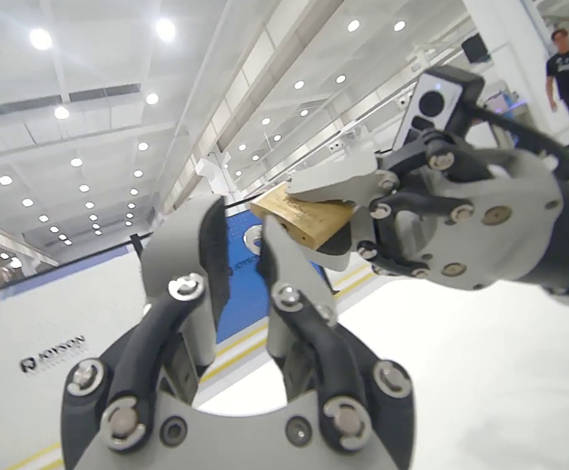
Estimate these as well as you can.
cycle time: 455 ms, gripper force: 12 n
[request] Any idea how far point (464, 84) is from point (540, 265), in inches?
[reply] Around 5 inches.
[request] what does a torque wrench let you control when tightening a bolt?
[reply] how much torque is applied
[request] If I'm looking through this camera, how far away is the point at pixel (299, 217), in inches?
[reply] 6 inches from the camera.
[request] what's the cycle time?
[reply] the cycle time is 455 ms.
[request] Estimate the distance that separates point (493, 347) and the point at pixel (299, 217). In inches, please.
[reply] About 17 inches, straight-line.
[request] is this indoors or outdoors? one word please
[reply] indoors
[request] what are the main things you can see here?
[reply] two robot grippers, a yellowish block, white and blue panels, ceiling lights, a person
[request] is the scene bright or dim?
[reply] bright, with lots of ceiling lights
